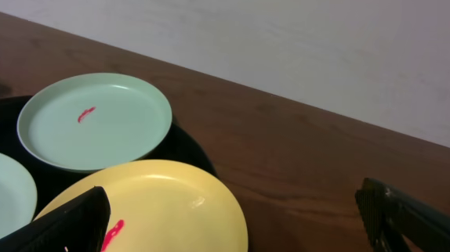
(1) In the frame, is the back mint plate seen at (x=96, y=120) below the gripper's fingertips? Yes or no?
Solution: no
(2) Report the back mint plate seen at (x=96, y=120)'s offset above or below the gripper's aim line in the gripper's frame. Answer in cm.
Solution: down by 8.4 centimeters
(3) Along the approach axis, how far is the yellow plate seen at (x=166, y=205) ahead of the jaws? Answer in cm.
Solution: 12.7 centimeters
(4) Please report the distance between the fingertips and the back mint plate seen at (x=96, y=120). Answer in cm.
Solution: 31.0 centimeters
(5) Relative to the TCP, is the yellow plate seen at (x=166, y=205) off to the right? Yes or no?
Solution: no
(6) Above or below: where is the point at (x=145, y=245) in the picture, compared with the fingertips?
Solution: below
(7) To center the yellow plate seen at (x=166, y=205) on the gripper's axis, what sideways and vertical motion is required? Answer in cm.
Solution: left by 6.3 centimeters and down by 12.8 centimeters
